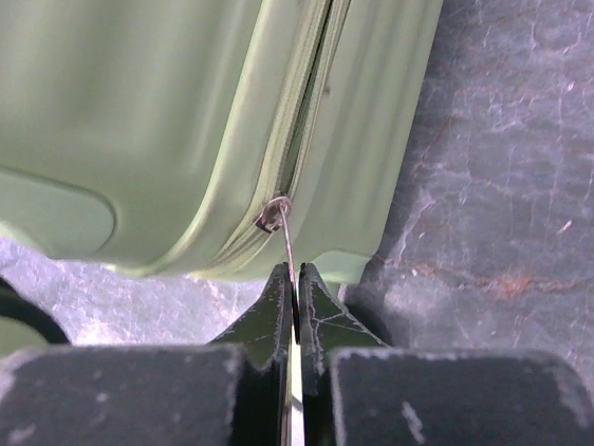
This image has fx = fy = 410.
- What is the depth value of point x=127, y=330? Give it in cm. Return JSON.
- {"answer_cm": 40}
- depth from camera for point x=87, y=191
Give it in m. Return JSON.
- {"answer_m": 0.11}
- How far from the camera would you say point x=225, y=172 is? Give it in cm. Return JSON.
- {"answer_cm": 13}
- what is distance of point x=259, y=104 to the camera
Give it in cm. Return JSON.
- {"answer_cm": 13}
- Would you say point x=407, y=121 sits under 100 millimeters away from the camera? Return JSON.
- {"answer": false}
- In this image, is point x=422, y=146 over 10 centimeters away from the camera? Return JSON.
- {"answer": true}
